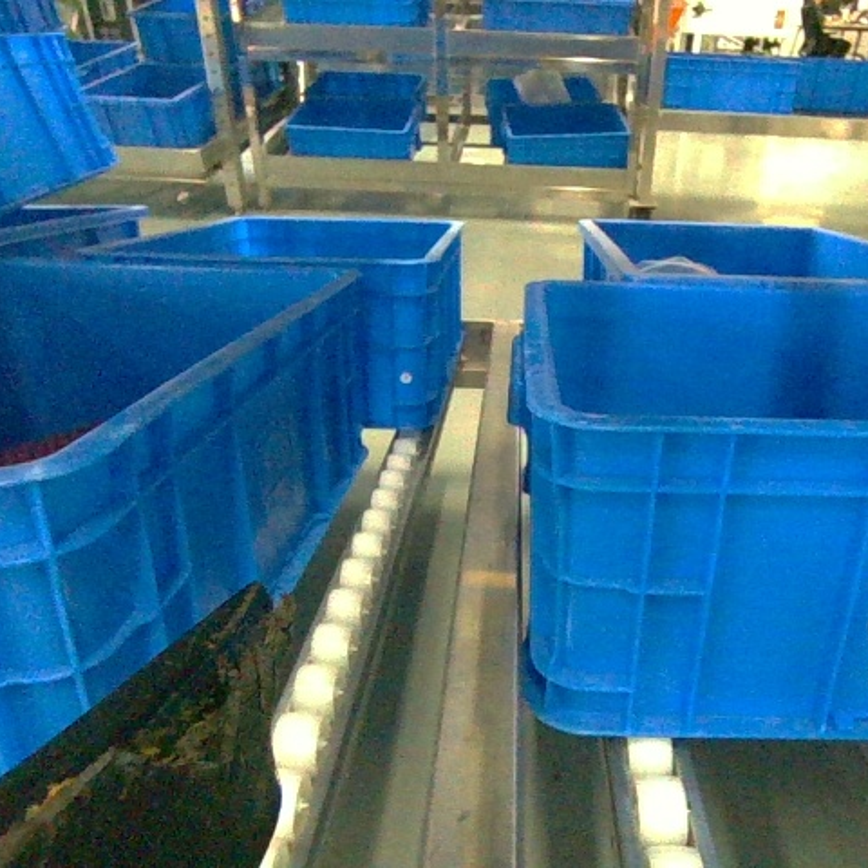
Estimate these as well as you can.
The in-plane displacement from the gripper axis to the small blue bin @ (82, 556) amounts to 0.16 meters to the left and 0.08 meters down.
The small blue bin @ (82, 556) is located 0.21 meters from the end effector's fingertips.
